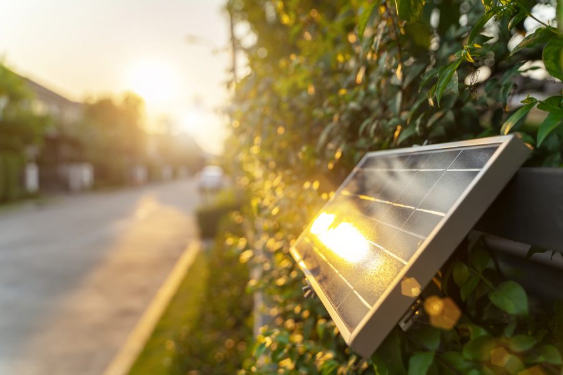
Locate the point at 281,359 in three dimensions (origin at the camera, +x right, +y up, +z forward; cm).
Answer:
(0, -80, 196)

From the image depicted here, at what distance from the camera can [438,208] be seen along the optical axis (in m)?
1.08

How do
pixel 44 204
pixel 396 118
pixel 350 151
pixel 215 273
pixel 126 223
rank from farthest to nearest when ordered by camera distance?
pixel 44 204 > pixel 126 223 > pixel 215 273 > pixel 350 151 > pixel 396 118

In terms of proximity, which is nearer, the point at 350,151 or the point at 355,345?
the point at 355,345

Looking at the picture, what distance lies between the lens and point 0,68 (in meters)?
24.2

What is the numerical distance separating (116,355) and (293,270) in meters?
4.06

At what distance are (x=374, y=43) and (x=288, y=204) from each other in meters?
1.28

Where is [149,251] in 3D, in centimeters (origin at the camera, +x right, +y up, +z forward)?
(-370, -179, 1188)

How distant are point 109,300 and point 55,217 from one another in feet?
42.9

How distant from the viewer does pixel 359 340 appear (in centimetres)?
101

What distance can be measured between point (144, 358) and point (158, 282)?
3.71 meters

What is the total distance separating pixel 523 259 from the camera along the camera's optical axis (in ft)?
6.09

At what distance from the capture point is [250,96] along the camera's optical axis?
3.64m

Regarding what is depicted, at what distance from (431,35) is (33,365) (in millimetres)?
5857

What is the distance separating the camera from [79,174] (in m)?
35.9

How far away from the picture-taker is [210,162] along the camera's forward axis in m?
8.21

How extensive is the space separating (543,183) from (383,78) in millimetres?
1143

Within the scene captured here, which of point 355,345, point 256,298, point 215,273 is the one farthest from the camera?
point 215,273

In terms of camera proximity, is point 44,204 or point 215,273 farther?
point 44,204

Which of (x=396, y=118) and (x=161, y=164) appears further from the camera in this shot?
(x=161, y=164)

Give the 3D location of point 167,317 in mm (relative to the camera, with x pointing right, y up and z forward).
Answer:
(-1813, -2083, 6789)

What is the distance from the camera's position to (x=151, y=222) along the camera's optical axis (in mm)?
17125

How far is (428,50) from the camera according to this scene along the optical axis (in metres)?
2.39
